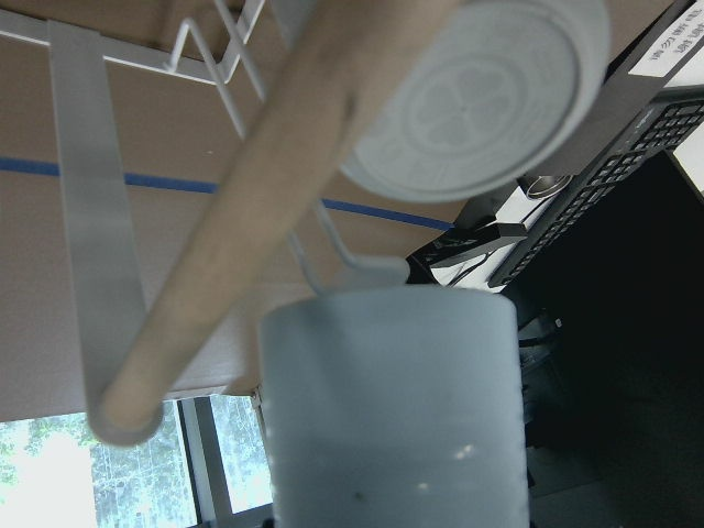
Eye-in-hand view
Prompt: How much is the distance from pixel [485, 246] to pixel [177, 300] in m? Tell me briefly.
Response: Just about 0.599 meters.

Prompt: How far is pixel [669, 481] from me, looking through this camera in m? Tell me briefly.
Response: 0.415 meters or so.

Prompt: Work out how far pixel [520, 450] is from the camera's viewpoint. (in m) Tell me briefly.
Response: It's 0.114 meters away.

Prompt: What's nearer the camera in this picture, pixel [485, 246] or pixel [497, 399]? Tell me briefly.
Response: Should be pixel [497, 399].

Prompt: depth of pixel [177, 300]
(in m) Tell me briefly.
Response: It's about 0.093 meters away.

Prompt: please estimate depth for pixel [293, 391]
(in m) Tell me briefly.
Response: Estimated at 0.109 meters.

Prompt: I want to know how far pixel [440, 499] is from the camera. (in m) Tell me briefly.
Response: It's roughly 0.097 meters from the lens.

